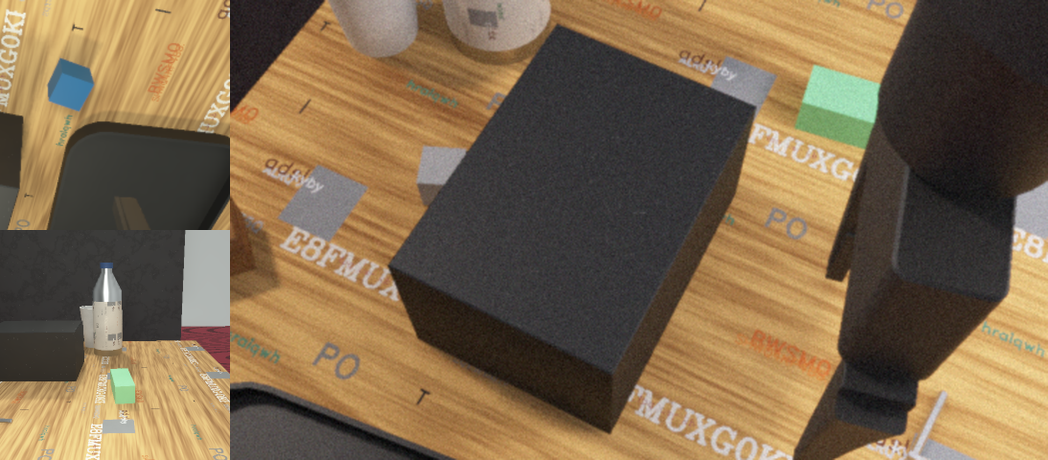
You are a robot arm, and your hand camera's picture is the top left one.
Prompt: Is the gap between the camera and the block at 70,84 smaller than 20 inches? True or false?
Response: true

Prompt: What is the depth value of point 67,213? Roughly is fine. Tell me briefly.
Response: Estimated at 16 inches.

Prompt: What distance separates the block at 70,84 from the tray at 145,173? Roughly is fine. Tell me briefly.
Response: 6 inches or so.

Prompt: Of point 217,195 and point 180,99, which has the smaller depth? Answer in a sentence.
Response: It looks like point 180,99 is nearer.

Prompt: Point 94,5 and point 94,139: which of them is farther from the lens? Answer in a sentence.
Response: That's point 94,139.

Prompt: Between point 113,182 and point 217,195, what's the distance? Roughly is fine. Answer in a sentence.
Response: I'd say 4 inches.

